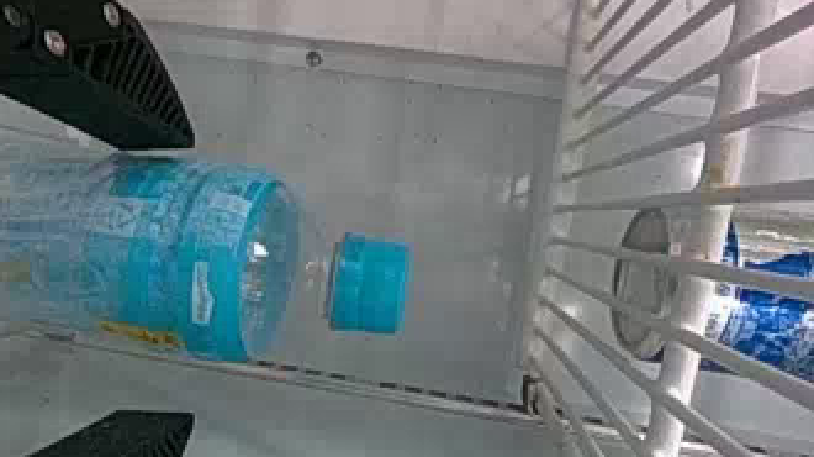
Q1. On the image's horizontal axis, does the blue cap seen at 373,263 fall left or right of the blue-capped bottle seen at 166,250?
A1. right

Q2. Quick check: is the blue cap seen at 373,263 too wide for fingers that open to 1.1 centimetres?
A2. yes

